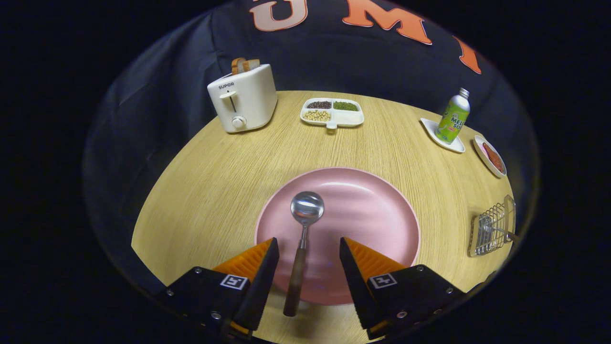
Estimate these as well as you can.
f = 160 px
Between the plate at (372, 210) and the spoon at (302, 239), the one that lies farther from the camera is the plate.
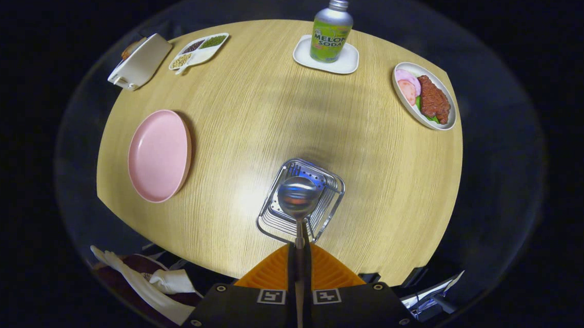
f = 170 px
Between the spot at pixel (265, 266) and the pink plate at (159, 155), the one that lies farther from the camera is the pink plate at (159, 155).
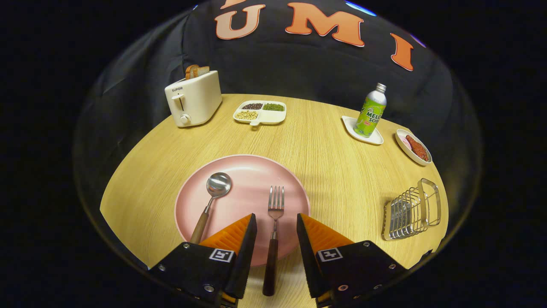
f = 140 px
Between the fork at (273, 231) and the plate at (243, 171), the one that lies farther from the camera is the plate.
